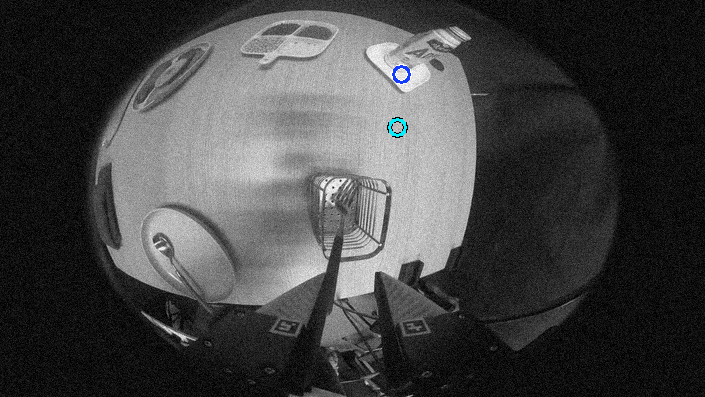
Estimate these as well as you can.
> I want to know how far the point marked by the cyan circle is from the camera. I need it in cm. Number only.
30
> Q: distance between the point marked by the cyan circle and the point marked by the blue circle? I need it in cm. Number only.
15
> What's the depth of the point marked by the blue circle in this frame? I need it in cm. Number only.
27
